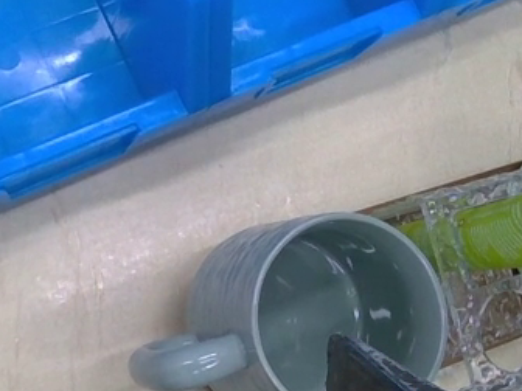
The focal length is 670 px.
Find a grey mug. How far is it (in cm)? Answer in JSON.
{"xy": [313, 278], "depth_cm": 36.1}
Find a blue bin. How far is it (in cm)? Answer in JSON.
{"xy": [61, 0], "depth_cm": 38.8}
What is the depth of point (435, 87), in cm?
43.9
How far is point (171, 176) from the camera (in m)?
0.39
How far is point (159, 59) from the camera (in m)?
0.34
